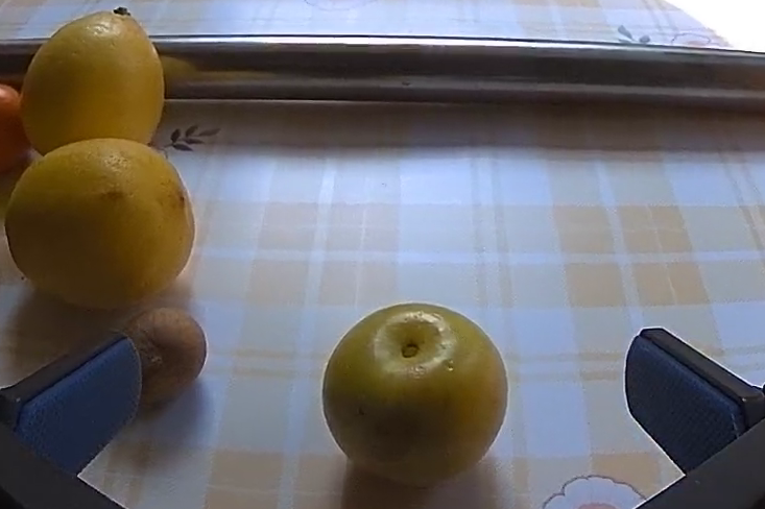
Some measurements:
> With depth measured from the camera, does `depth(the long metal pole at <524, 63>) < depth(the yellow-green round fruit at <416, 391>)` hold?
No
> If the picture were flipped upside down, would the yellow-green round fruit at <416, 391> be below the long metal pole at <524, 63>?
No
